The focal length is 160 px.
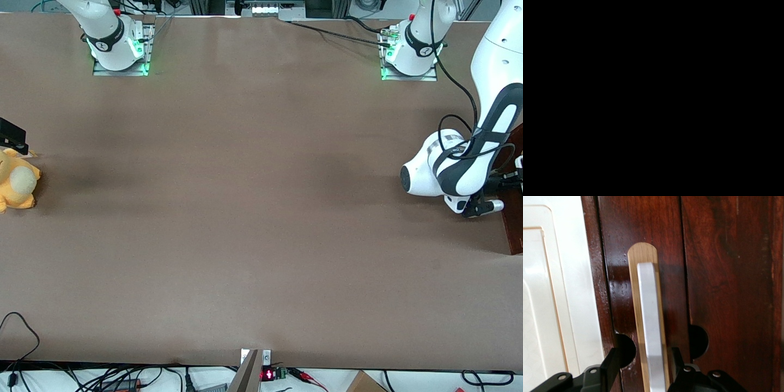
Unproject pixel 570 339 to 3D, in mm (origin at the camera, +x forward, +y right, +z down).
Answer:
(166, -89, 45)

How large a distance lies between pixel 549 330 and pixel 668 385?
0.14 metres

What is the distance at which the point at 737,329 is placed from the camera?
0.577 feet

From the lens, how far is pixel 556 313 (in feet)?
0.53

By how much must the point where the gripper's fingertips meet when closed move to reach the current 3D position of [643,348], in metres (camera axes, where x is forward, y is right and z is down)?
(0.001, 0.000, 0.002)

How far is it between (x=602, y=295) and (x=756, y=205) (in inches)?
6.95

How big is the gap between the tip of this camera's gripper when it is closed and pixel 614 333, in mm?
34

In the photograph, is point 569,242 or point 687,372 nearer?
point 687,372

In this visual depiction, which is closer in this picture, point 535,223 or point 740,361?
point 535,223

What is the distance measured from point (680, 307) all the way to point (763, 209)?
0.13 metres

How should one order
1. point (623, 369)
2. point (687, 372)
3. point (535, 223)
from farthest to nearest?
point (623, 369), point (535, 223), point (687, 372)

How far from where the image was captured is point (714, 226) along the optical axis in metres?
0.16

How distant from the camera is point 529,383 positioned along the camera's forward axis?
0.17 m

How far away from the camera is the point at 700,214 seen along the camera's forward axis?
0.502 feet

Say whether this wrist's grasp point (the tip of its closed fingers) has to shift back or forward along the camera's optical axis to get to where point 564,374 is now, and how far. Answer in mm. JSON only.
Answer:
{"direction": "back", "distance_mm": 59}

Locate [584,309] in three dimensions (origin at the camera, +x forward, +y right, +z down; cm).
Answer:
(16.2, -7.2, 1.3)

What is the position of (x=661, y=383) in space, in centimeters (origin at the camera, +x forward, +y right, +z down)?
(14.7, 0.6, 8.2)

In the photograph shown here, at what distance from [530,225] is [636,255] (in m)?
0.10

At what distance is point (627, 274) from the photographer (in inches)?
6.19

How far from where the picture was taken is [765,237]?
6.36 inches

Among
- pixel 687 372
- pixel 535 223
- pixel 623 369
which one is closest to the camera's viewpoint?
pixel 687 372

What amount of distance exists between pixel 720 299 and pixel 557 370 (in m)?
0.19

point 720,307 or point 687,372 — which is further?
point 720,307

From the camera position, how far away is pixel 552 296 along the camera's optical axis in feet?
0.52

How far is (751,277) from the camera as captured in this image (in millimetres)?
167

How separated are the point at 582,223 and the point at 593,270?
0.04 m

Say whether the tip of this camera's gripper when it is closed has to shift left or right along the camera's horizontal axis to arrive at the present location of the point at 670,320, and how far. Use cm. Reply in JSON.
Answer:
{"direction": "right", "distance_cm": 2.9}
